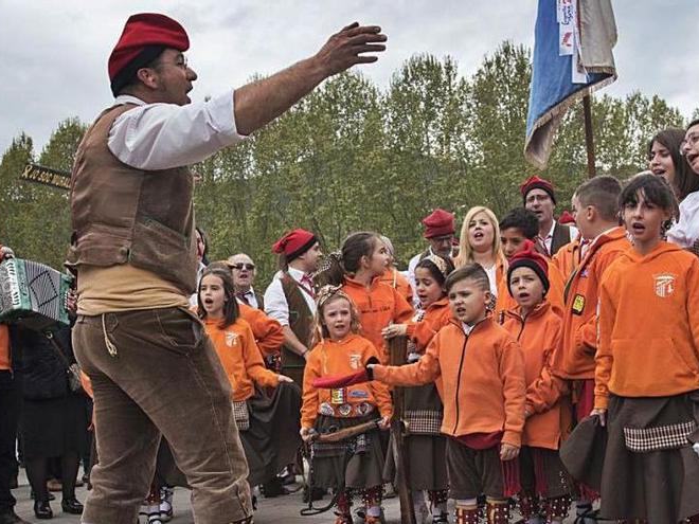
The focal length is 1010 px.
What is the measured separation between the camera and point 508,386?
559cm

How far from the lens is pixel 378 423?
648 centimetres

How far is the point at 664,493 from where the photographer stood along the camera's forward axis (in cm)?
443

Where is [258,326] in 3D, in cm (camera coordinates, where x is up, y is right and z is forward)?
(-51, -72, 804)

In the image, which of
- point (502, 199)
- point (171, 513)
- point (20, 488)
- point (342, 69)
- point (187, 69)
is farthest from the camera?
point (502, 199)

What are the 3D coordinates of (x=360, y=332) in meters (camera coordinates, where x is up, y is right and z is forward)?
(-0.50, 0.08, 7.11)

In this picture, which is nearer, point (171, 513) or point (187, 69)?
point (187, 69)

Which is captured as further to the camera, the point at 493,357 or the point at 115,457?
the point at 493,357

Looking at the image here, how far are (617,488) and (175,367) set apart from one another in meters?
2.17

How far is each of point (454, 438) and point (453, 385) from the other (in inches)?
11.8

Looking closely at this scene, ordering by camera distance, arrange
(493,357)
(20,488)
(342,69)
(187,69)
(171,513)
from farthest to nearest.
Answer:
(20,488) → (171,513) → (493,357) → (187,69) → (342,69)

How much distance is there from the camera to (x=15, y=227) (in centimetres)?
3902

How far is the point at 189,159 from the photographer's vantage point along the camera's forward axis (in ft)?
11.5

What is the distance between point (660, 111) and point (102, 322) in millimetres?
36932

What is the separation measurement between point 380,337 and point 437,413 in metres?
1.10

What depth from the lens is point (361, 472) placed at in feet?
21.1

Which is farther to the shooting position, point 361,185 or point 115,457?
point 361,185

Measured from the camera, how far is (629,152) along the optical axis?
34.2 meters

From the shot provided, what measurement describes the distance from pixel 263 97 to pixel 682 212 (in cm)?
271

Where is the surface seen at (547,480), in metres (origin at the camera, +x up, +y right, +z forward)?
(-1.23, 1.11, 5.69)

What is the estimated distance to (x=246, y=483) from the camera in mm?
3689

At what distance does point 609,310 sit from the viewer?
4774mm

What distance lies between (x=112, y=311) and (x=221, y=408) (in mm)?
525
